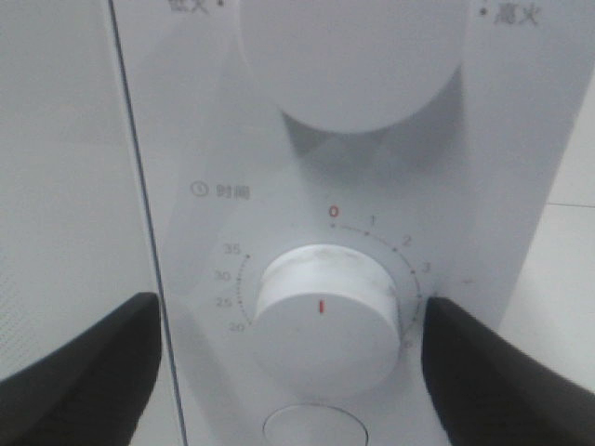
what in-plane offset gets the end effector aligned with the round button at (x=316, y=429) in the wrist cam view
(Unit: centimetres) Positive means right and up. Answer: (0.6, -5.0)
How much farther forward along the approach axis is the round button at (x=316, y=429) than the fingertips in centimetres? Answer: 1.6
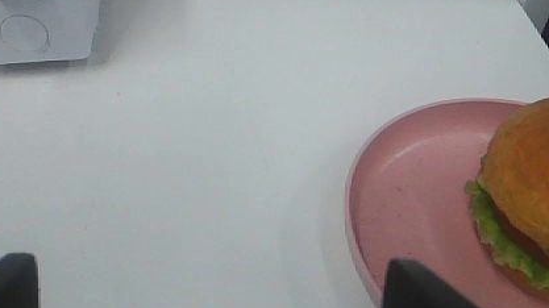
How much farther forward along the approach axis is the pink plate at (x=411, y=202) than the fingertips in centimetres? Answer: 27.4
